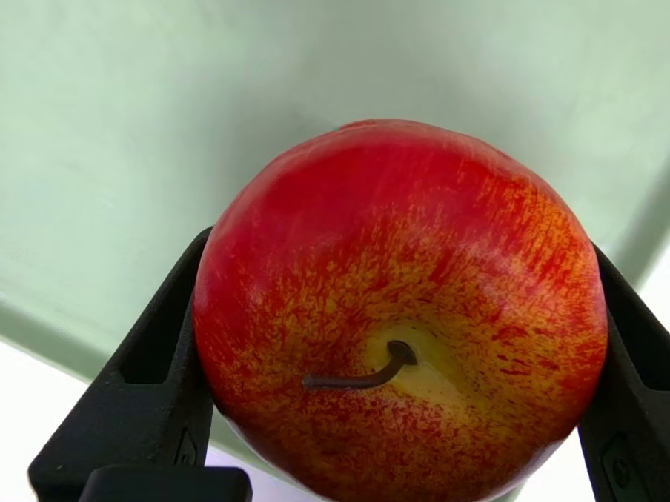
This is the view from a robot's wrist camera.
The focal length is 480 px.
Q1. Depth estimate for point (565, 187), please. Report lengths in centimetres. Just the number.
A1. 16.0

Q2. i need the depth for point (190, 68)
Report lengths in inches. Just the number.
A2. 6.8

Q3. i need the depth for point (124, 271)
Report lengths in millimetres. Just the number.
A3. 188

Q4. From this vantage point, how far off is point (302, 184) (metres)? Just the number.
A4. 0.073

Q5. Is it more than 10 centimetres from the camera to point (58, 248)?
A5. Yep

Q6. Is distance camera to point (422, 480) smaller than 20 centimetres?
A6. Yep

